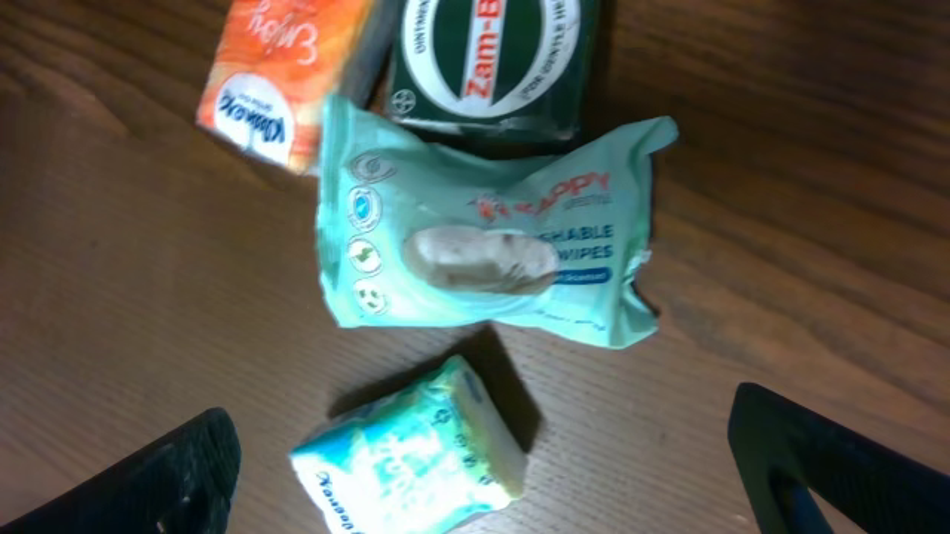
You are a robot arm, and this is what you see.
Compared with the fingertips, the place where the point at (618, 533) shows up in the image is lower.
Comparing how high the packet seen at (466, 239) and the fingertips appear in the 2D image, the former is higher.
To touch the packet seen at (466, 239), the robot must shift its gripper 0.2 cm left, 1.7 cm up and 6.5 cm forward.
